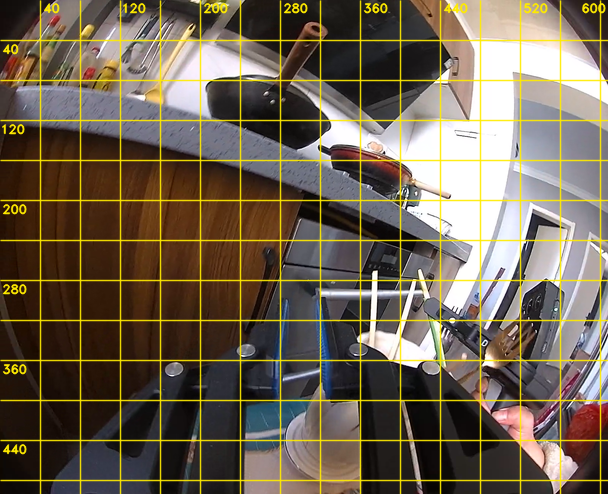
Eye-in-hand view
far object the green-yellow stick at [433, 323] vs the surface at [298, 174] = surface at [298, 174]
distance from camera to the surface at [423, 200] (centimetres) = 118.9
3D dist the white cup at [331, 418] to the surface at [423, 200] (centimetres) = 131.3
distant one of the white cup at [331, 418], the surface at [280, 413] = surface at [280, 413]
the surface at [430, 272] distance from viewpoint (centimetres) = 74.2
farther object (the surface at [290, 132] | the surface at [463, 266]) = surface at [463, 266]
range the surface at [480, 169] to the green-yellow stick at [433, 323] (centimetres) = 116.3
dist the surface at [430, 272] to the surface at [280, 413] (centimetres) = 71.7
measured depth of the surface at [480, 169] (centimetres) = 90.5
